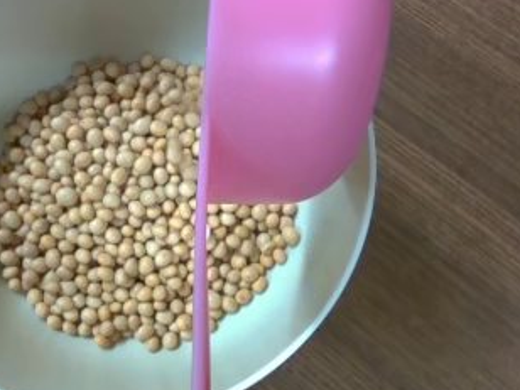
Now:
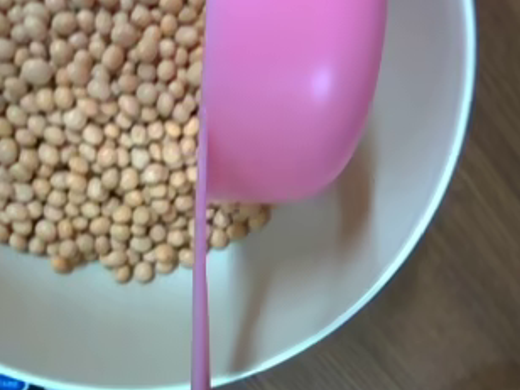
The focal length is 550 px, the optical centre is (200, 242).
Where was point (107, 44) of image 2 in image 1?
[114, 168]
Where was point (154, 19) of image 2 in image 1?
[148, 144]
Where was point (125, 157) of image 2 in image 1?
[141, 249]
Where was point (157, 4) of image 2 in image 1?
[149, 132]
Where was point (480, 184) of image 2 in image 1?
[491, 224]
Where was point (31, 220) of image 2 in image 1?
[76, 309]
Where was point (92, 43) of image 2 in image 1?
[104, 169]
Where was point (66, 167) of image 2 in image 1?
[97, 264]
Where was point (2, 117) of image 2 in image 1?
[47, 234]
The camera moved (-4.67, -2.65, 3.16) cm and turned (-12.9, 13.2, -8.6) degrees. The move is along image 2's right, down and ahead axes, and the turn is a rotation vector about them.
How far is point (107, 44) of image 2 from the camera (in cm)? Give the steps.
Same point in image 1: (114, 168)
Lens distortion: small
With the camera's turn undone = (114, 168) rotated by (12.9, -13.2, 8.6) degrees = (-9, 2)
Disparity in x = -9 − 107 = -116 px
Pixels from centre = -9 − 200 = -209 px
Depth = (focal length × move right − pixels from centre × move ahead) ÷ disparity = (550 × (-4.67) − (-209) × 3.16) ÷ (-116) = (-2568.5 − (-660.44)) ÷ (-116) = -1908.06 ÷ (-116) = 16.4 cm
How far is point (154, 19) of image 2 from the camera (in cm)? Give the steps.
Same point in image 1: (148, 144)
Lens distortion: small
With the camera's turn undone = (148, 144) rotated by (12.9, -13.2, 8.6) degrees = (34, -18)
Disparity in x = 34 − 154 = -120 px
Pixels from centre = 34 − 200 = -166 px
Depth = (focal length × move right − pixels from centre × move ahead) ÷ disparity = (550 × (-4.67) − (-166) × 3.16) ÷ (-120) = (-2568.5 − (-524.56)) ÷ (-120) = -2043.94 ÷ (-120) = 17.0 cm
